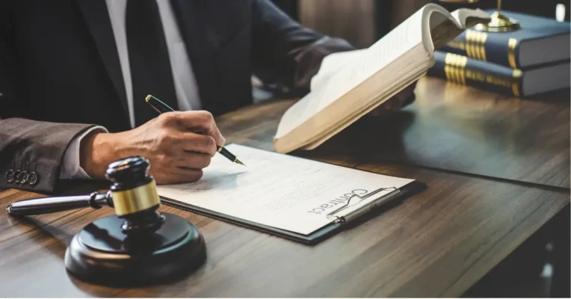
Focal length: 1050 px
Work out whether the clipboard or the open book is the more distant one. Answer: the open book
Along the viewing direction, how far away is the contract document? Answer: 3.8 feet
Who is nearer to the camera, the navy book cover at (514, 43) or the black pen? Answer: the black pen
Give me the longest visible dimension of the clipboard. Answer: 0.9 feet
